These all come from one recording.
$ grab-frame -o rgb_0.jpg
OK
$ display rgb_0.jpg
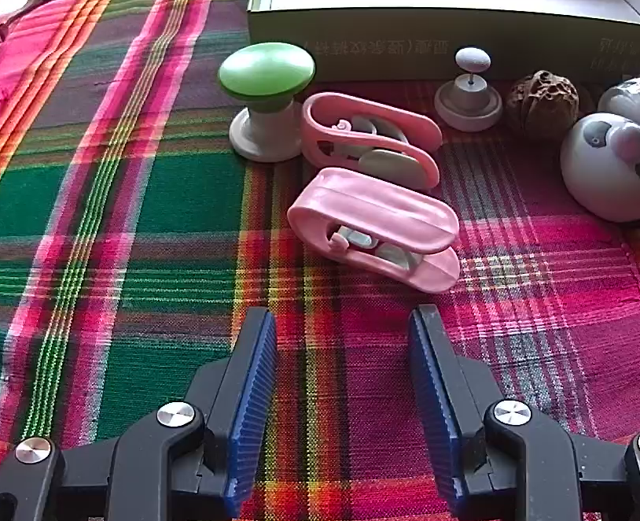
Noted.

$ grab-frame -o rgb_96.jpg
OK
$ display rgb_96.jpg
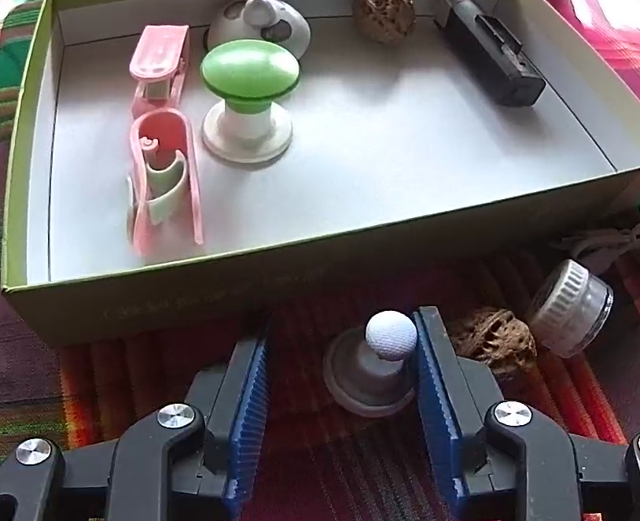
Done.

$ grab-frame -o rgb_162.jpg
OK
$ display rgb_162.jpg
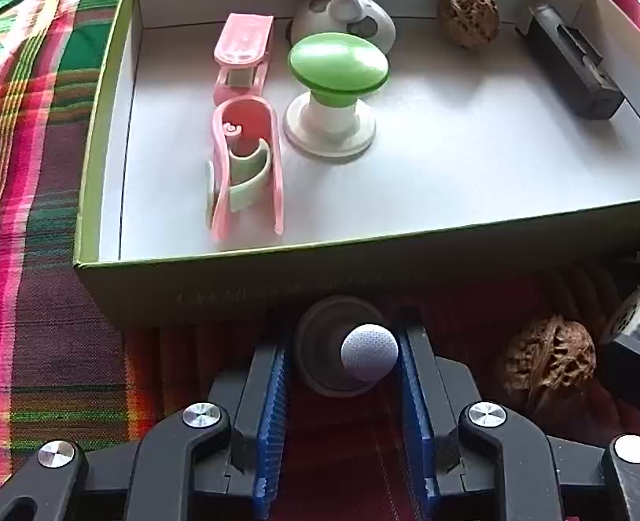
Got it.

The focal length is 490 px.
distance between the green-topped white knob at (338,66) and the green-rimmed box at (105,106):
73 mm.
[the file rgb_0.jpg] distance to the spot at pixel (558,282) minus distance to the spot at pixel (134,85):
-70 mm.
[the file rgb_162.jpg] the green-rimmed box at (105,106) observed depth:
130 mm.
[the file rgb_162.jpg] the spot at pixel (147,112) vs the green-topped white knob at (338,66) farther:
The spot at pixel (147,112).
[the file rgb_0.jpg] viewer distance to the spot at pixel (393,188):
129 mm.
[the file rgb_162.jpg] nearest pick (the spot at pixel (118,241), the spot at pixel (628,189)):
The spot at pixel (118,241).
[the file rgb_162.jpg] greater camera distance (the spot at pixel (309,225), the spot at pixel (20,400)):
The spot at pixel (309,225).
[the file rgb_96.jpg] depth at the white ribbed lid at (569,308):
127 mm.
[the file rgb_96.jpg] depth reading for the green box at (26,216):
118 mm.
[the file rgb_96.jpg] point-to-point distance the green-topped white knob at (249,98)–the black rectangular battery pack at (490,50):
123 mm.
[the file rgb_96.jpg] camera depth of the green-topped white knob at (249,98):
141 mm.
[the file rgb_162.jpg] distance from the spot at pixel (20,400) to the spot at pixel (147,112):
111 mm.
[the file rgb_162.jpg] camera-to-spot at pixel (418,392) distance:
90 mm.
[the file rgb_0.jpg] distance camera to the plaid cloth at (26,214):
162 mm.
